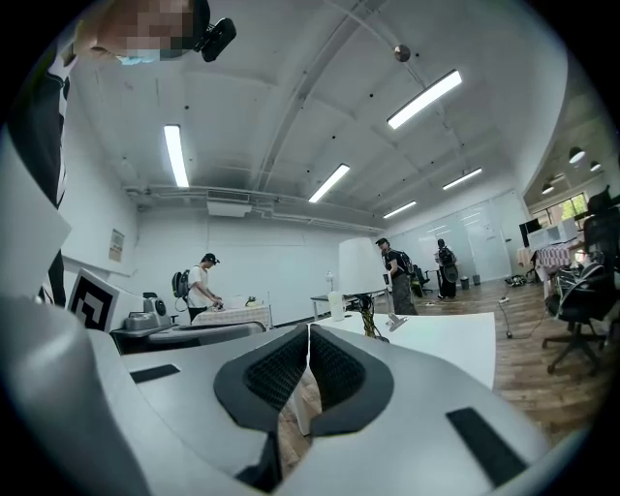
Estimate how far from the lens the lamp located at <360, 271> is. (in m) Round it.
Roughly 0.4 metres from the viewpoint.
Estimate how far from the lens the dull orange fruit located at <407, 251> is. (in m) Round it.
This image doesn't seem to have a dull orange fruit in it.
